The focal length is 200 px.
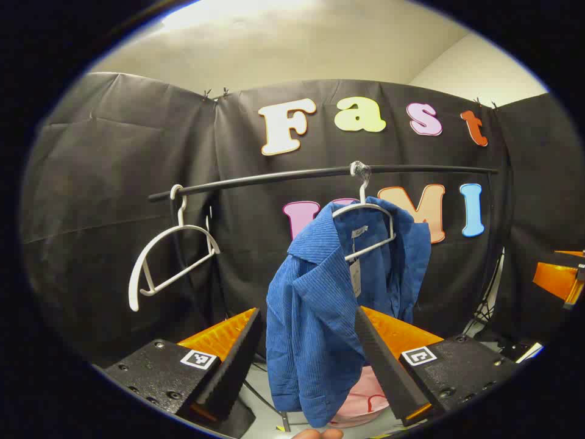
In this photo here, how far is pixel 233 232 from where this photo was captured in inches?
32.20

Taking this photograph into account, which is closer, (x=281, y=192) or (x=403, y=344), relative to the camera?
(x=403, y=344)

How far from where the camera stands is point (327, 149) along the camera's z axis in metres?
0.75

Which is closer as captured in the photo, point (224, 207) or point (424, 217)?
point (424, 217)

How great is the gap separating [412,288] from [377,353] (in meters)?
0.38

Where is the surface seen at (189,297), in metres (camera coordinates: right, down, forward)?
(-0.375, 0.312, 0.579)

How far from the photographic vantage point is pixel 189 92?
2.255 feet

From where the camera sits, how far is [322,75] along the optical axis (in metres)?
0.80

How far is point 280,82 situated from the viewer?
33.19 inches

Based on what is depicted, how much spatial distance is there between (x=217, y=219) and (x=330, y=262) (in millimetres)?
725

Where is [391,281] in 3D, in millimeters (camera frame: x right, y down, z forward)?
(246, 178, 419)

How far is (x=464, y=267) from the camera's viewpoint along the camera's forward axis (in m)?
0.60

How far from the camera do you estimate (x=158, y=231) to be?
1.692 ft

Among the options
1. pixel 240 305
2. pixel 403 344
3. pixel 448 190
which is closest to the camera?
pixel 403 344

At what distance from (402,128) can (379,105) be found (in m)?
0.17

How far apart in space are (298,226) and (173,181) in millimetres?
532

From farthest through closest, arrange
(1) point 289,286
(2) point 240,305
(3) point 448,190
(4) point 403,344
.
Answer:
(2) point 240,305, (3) point 448,190, (1) point 289,286, (4) point 403,344

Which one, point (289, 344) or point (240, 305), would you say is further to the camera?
point (240, 305)

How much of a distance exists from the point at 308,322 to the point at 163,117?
0.89m

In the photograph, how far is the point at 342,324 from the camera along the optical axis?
199 mm

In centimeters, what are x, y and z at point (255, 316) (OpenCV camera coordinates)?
(-2.9, 8.1, 12.6)

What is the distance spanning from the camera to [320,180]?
2.508 ft

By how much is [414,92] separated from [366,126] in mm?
447
